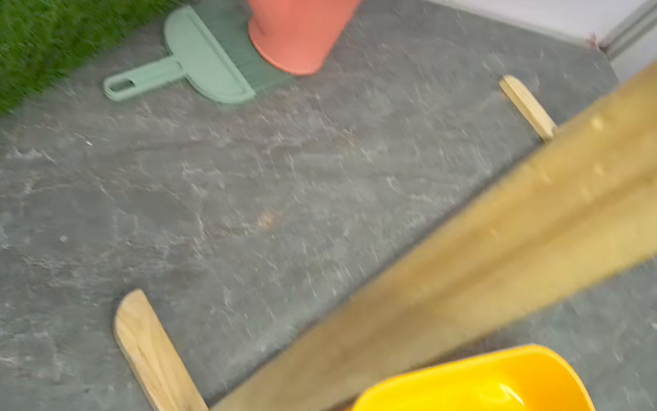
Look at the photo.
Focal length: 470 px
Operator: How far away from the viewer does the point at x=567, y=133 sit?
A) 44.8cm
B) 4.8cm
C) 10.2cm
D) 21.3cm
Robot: C) 10.2cm
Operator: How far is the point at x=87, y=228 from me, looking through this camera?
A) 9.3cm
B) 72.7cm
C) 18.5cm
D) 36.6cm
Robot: D) 36.6cm
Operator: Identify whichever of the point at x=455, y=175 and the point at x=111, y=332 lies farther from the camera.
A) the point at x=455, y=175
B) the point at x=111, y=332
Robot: A) the point at x=455, y=175
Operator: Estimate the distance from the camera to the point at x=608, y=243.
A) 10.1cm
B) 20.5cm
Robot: A) 10.1cm
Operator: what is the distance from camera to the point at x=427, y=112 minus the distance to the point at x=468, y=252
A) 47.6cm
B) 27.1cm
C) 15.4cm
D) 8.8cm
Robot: A) 47.6cm
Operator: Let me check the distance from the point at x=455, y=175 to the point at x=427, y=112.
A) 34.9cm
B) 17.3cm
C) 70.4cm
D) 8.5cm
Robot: D) 8.5cm
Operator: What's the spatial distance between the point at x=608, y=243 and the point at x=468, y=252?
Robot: 3.2cm
